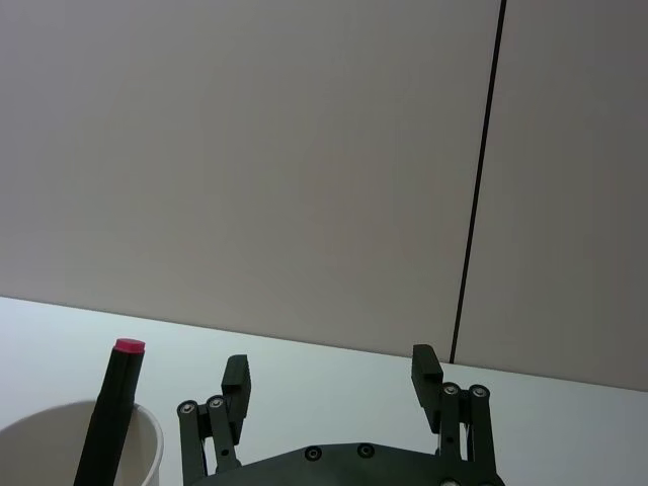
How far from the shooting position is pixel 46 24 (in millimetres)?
402

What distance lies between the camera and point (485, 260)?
377 millimetres

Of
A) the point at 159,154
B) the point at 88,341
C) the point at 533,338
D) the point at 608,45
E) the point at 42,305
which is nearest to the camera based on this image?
the point at 608,45

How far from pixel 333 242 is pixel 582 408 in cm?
27.6

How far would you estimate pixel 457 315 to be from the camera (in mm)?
404

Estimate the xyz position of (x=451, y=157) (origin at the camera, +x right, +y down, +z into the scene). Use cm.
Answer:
(11.5, -7.6, 35.4)

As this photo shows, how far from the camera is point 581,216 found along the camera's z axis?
34.2 cm

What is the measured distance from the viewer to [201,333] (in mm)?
475

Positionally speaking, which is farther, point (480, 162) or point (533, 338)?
point (533, 338)

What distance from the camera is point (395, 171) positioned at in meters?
0.37

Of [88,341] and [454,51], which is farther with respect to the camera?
[88,341]

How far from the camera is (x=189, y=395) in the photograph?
0.38m

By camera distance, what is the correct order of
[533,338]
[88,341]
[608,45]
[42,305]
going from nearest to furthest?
[608,45] → [533,338] → [88,341] → [42,305]

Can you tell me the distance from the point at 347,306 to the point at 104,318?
31.6 centimetres

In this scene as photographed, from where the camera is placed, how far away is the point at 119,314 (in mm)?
517

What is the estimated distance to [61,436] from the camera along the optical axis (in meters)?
0.21

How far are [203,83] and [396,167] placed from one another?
0.669 feet

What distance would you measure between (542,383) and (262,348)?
0.951 ft

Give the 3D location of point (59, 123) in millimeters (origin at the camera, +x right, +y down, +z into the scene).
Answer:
(-292, -134, 440)

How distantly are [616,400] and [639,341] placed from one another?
0.193 ft

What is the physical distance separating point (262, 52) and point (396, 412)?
0.35 m

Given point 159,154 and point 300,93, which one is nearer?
point 300,93

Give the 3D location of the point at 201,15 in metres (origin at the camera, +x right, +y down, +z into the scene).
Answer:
(-0.109, -0.209, 0.363)
